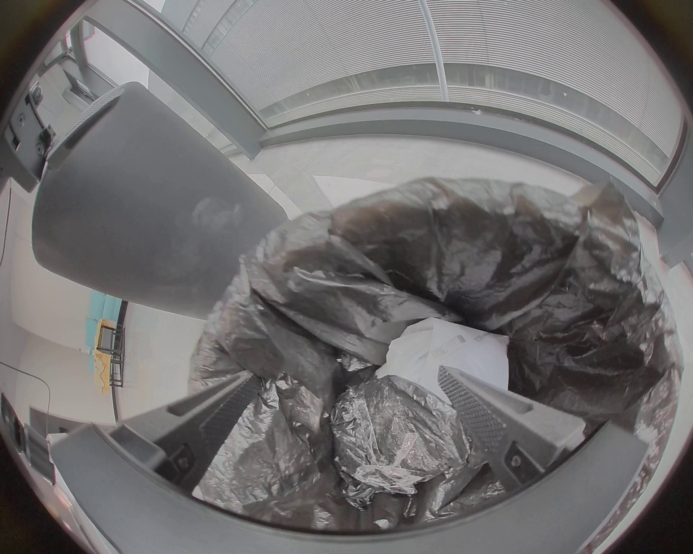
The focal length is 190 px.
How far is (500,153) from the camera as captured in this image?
27.7cm

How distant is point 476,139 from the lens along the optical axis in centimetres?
30.3

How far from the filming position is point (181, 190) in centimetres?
17.3

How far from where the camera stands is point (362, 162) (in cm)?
42.7

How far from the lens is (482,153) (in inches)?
11.65

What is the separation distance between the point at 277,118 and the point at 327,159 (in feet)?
1.49

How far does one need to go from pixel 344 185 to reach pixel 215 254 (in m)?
0.32

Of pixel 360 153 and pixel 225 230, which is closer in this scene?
pixel 225 230

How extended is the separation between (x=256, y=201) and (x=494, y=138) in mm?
500

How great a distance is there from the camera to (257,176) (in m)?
0.67

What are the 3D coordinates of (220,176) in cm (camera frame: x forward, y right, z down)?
(22.7, -18.7, -15.0)

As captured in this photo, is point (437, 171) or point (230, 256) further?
point (437, 171)

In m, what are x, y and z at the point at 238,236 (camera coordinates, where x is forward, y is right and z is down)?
(0.260, -0.164, -0.062)

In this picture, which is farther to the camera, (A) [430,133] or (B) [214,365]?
(A) [430,133]

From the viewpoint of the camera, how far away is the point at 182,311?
0.26 m

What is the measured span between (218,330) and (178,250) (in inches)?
7.97

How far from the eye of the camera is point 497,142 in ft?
0.90

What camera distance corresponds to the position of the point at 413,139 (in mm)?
385

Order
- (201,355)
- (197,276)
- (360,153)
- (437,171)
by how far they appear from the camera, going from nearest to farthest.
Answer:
(201,355), (197,276), (437,171), (360,153)

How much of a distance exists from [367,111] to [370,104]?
2.8 cm

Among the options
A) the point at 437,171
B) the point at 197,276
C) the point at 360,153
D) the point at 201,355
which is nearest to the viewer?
the point at 201,355

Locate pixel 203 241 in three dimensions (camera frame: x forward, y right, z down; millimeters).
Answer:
(215, -192, -48)

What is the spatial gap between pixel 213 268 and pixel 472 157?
52.1cm
